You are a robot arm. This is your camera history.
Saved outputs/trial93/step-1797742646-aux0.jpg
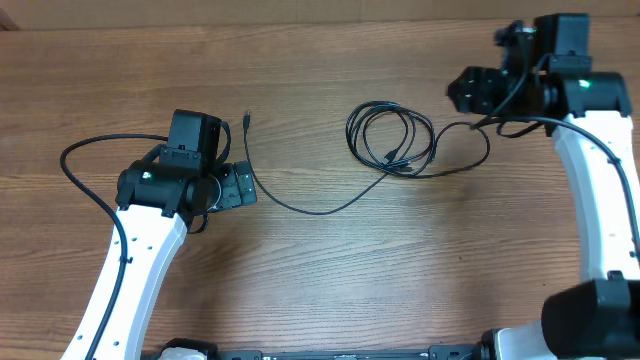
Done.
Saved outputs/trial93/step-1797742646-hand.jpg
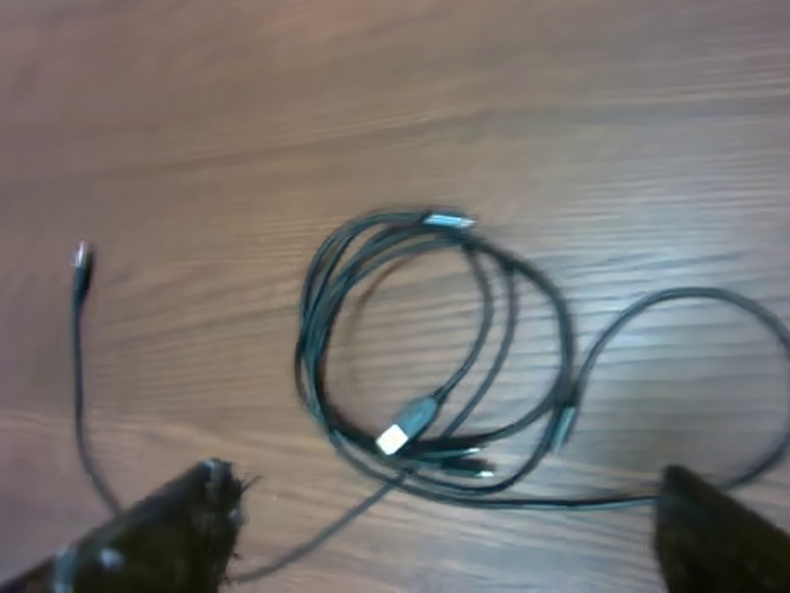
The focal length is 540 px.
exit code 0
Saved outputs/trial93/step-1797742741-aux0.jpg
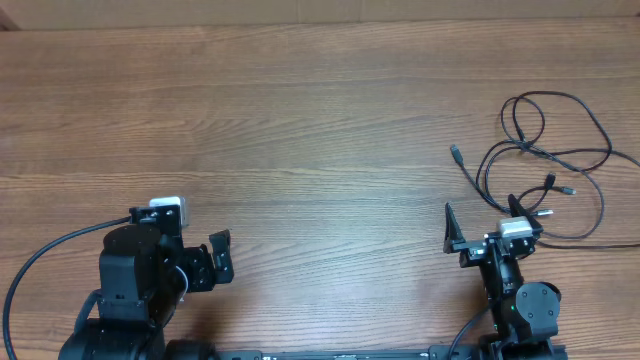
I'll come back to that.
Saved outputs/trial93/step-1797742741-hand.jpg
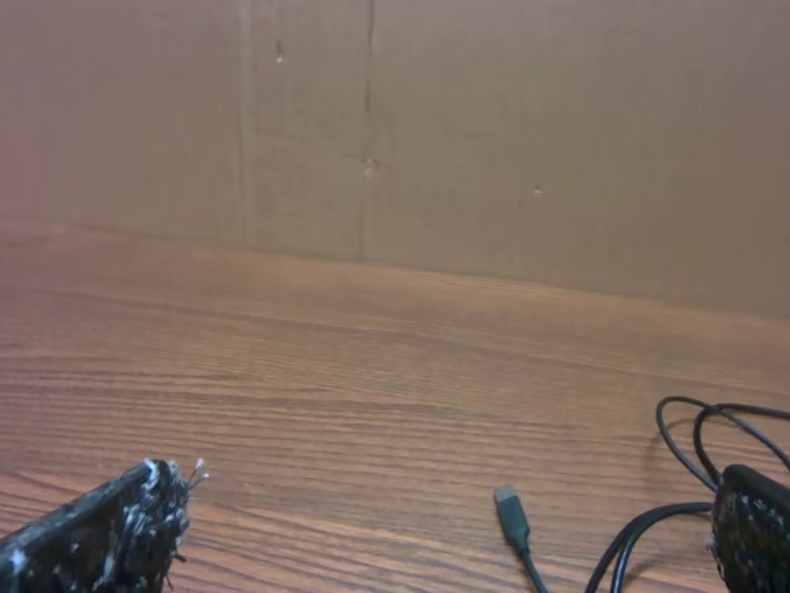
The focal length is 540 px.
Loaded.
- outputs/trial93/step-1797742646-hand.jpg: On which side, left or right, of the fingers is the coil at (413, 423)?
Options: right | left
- left
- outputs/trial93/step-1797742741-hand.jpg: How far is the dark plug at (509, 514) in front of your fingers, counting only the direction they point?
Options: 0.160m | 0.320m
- 0.160m
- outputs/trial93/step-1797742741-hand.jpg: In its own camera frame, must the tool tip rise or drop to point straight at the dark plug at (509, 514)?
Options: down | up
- down
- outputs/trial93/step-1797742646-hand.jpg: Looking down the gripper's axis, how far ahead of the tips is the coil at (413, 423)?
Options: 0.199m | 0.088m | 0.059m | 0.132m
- 0.199m
